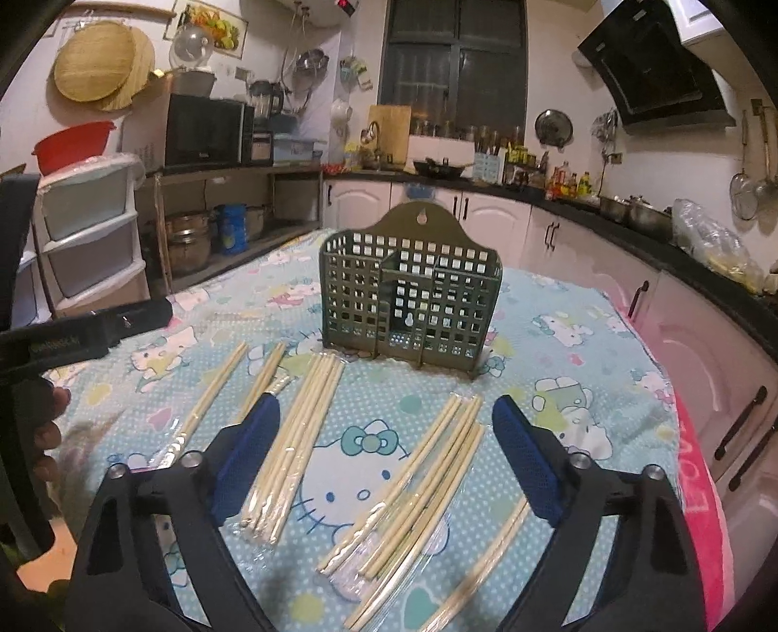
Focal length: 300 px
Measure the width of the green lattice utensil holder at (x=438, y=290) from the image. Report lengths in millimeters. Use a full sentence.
The green lattice utensil holder at (x=438, y=290) is approximately 176 millimeters in width.

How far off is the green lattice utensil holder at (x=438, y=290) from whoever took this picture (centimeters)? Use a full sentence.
In this image, the depth of the green lattice utensil holder at (x=438, y=290) is roughly 27.7 centimeters.

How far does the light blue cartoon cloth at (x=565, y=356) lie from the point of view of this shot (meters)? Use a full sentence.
The distance from the camera to the light blue cartoon cloth at (x=565, y=356) is 0.340 meters.

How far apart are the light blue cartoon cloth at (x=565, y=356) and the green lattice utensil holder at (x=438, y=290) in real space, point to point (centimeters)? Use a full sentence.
As the crow flies, the light blue cartoon cloth at (x=565, y=356) to the green lattice utensil holder at (x=438, y=290) is 21.1 centimeters.

